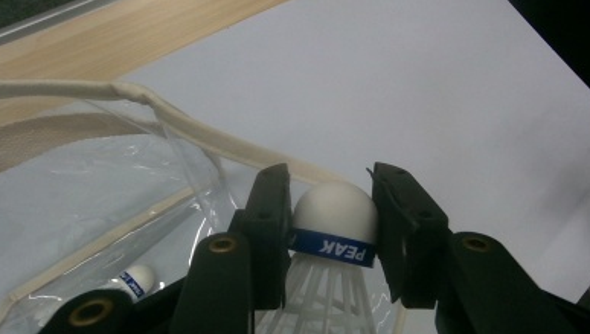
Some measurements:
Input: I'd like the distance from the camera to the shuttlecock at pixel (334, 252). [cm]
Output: It's roughly 8.9 centimeters from the lens.
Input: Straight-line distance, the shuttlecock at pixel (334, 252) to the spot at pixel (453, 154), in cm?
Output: The distance is about 36.4 centimeters.
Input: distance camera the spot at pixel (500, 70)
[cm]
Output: It's 45.3 centimeters away.
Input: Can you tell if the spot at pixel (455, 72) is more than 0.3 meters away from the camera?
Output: yep
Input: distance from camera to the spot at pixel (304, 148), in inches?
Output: I'd say 14.4 inches.
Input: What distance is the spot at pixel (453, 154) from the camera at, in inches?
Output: Close to 15.8 inches.
